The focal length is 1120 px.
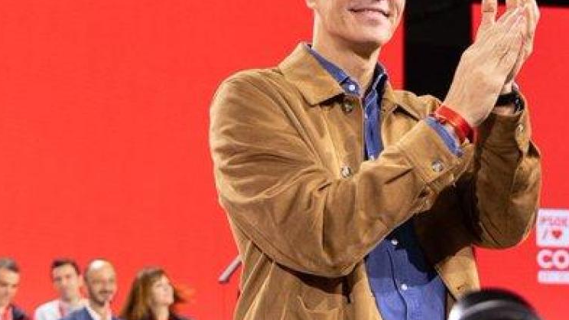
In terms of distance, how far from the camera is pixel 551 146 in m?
8.35

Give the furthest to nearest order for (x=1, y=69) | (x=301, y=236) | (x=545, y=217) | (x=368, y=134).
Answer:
(x=545, y=217), (x=1, y=69), (x=368, y=134), (x=301, y=236)

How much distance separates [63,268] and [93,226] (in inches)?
16.9

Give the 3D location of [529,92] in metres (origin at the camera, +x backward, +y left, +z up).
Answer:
(-8.56, -1.89, 0.52)

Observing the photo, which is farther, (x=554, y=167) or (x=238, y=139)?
(x=554, y=167)

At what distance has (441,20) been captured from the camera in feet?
36.3

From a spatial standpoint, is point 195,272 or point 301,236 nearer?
point 301,236

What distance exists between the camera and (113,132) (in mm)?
6602

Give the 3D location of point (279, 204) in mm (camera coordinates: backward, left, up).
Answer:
(-1427, 6, -56)

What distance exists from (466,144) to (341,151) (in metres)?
0.24

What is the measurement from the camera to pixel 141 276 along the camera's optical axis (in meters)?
6.04

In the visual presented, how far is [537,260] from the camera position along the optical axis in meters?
8.18

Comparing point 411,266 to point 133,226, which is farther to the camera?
point 133,226

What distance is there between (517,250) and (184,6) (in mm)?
3058

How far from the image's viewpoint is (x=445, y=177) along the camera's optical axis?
4.64ft

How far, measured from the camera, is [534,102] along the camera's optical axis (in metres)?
8.44

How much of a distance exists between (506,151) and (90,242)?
5.13 meters

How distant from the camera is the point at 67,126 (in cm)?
637

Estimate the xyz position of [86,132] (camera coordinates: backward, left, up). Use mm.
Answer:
(-6449, 1117, 159)

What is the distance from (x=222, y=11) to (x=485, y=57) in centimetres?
595

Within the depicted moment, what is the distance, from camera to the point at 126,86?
22.0ft

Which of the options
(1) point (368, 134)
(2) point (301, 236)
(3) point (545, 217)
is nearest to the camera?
(2) point (301, 236)

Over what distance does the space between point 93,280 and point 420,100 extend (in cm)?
436
